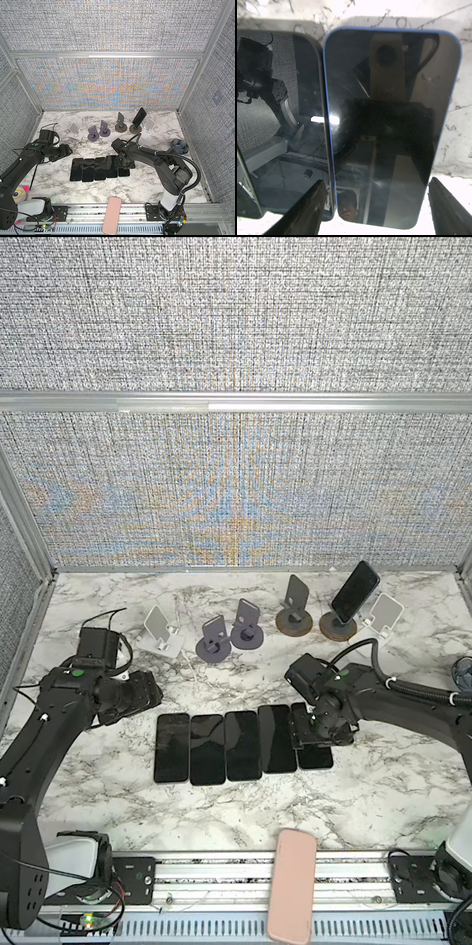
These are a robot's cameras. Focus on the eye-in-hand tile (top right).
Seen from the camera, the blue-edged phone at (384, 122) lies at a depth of 8.0 cm.
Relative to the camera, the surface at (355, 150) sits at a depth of 9.3 cm.
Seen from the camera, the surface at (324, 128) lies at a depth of 9.2 cm.
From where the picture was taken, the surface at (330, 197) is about 11.7 cm away.
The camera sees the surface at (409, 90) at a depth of 6.9 cm.
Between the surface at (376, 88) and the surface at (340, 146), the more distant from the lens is the surface at (340, 146).
